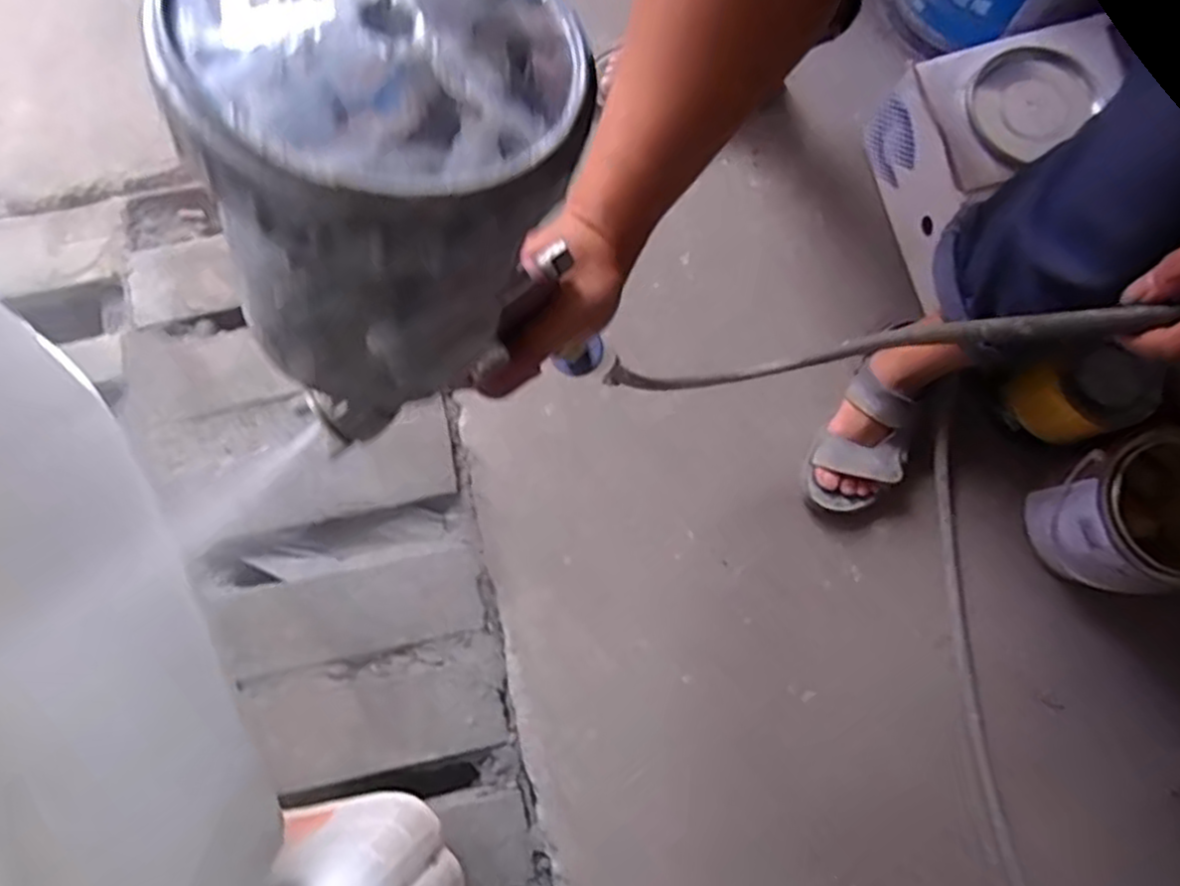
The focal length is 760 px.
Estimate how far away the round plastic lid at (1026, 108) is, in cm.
82.1
